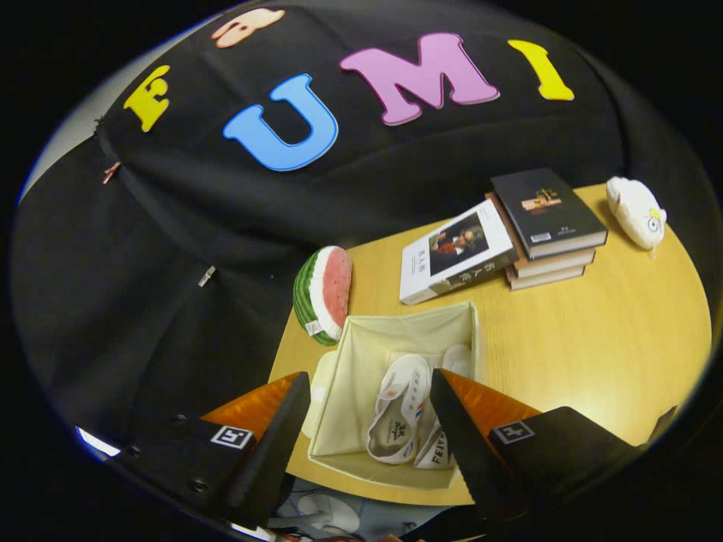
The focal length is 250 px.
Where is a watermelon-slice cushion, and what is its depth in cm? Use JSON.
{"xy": [322, 283], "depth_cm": 58.3}
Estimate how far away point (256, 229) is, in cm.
79.4
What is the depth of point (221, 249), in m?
0.831
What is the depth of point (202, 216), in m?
0.733
